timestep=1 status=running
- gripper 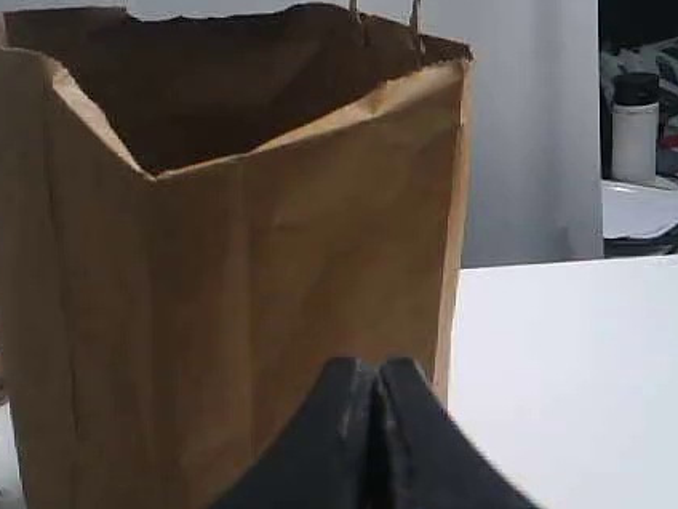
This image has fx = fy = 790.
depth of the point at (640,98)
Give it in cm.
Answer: Its depth is about 142.8 cm.
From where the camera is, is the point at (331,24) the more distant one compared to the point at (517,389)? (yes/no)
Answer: No.
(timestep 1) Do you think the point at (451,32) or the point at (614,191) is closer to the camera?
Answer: The nearer one is the point at (451,32).
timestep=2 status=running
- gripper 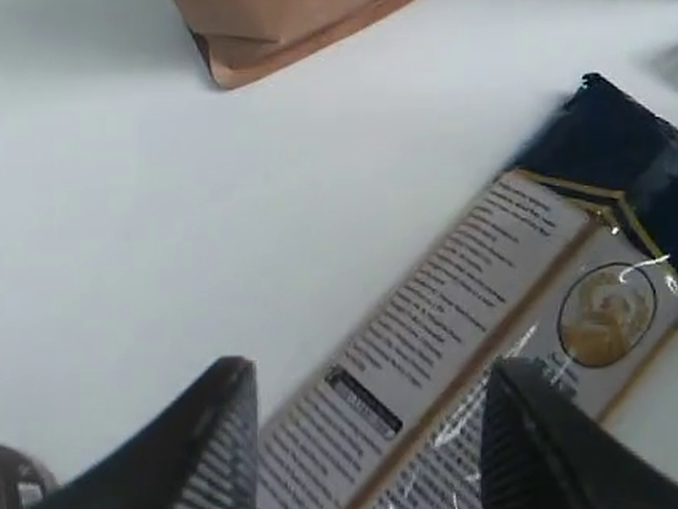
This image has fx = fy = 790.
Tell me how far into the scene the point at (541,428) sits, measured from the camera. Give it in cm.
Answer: Around 9.2 cm.
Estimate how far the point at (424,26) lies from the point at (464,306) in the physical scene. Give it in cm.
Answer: I get 15.7 cm.
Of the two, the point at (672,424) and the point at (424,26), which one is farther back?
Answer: The point at (424,26), I'd say.
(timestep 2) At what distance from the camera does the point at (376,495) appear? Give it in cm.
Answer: It's roughly 28.5 cm from the lens.
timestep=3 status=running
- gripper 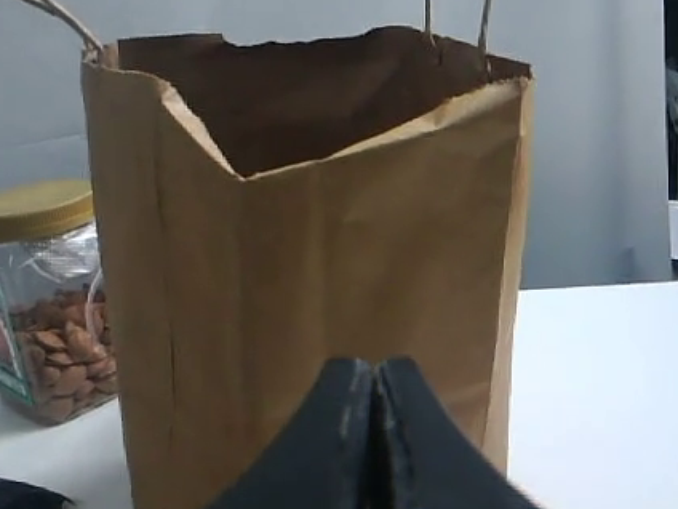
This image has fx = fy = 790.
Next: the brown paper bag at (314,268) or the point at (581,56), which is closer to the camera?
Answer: That would be the brown paper bag at (314,268).
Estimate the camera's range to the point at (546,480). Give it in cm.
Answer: Its depth is about 46.2 cm.
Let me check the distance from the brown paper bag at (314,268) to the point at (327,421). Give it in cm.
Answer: That's roughly 18.0 cm.
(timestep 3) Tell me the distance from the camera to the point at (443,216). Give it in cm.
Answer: That's 28.3 cm.
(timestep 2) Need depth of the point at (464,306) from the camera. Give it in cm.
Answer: Depth: 30.9 cm.
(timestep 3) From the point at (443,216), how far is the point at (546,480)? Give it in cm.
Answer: My estimate is 24.5 cm.
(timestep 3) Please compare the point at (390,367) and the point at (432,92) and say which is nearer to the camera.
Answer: The closer one is the point at (390,367).
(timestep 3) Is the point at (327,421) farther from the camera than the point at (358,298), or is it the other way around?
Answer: The point at (358,298).
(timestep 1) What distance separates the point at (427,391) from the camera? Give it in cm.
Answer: I'd say 10.4 cm.
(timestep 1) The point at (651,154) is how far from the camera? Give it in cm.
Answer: I'd estimate 139.7 cm.
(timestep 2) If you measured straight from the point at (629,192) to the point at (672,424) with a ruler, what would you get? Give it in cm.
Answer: About 9.1 cm, straight-line.
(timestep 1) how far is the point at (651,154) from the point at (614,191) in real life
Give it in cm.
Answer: 21.3 cm or so.
